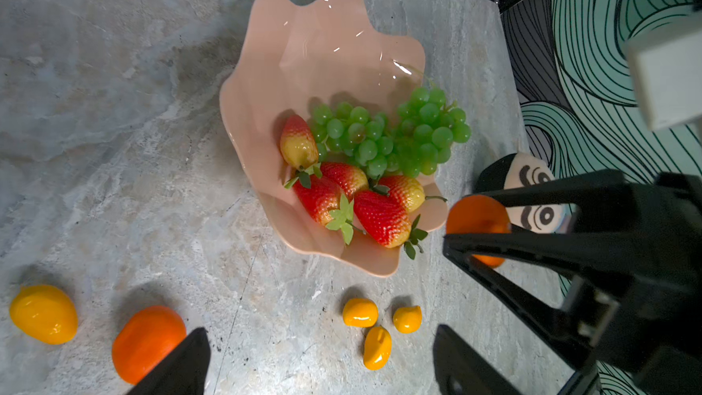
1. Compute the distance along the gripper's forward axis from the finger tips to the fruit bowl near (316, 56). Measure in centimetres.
24.7 cm
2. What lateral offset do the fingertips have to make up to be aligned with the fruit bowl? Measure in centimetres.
left: 0.6 cm
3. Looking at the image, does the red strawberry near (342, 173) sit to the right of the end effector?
yes
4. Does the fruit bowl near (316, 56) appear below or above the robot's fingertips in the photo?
above
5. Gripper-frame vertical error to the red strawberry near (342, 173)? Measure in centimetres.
down: 2.2 cm
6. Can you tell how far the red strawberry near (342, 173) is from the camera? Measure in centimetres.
26.2 cm
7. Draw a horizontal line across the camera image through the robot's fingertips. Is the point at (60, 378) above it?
no
